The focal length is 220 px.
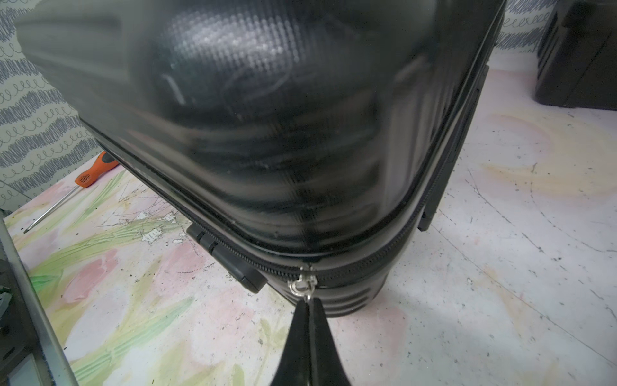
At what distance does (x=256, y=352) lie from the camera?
0.189 meters

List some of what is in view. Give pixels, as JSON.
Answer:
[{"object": "zippers", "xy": [380, 259]}]

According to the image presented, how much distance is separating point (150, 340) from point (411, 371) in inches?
9.48

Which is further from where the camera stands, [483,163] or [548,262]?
[483,163]

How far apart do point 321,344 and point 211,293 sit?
0.672 feet

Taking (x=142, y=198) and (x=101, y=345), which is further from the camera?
(x=142, y=198)

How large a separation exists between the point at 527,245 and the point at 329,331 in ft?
0.767

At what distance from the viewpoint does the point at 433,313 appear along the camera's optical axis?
181 mm

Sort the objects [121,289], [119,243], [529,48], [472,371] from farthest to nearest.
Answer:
1. [529,48]
2. [119,243]
3. [121,289]
4. [472,371]

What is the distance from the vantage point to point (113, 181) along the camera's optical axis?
0.419m

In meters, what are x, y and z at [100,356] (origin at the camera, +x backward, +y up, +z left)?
(-0.215, -0.155, 0.204)

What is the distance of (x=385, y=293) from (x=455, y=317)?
54 millimetres

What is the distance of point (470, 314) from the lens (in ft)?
0.577

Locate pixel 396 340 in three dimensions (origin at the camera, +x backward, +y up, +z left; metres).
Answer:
(-0.175, -0.114, -0.074)

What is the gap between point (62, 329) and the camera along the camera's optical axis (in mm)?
242

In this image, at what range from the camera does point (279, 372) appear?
0.060 meters

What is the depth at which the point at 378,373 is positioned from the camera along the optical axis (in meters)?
0.164

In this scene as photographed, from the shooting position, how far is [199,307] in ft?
0.742
